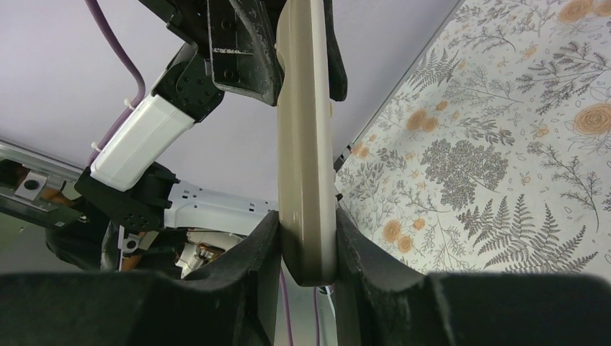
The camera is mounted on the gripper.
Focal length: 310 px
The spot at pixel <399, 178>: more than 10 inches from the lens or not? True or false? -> true
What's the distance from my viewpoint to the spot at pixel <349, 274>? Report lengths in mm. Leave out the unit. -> 73
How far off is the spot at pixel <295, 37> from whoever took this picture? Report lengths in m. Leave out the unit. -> 0.135
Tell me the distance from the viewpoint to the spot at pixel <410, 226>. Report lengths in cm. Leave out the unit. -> 50.3
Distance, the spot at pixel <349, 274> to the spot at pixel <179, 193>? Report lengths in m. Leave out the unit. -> 0.450
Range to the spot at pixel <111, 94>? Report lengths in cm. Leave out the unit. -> 66.1
